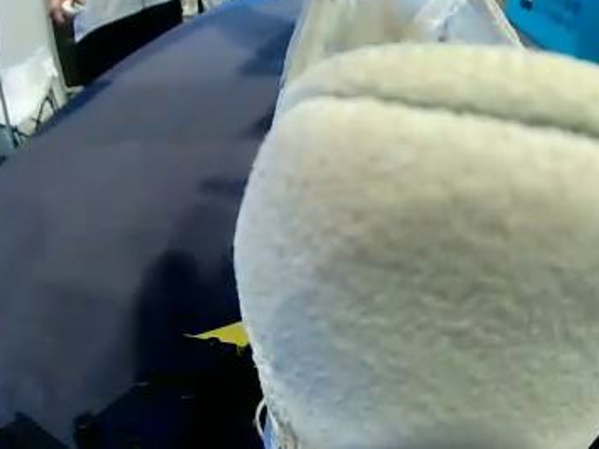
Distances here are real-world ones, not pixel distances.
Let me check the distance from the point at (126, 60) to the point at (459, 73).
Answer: Best guess: 58.4 centimeters.
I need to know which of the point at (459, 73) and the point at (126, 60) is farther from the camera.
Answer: The point at (126, 60) sits farther back.
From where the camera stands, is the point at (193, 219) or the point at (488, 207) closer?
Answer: The point at (488, 207) is in front.
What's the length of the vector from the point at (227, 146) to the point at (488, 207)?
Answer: I'd say 22.5 centimeters.
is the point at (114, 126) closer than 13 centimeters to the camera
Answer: nope
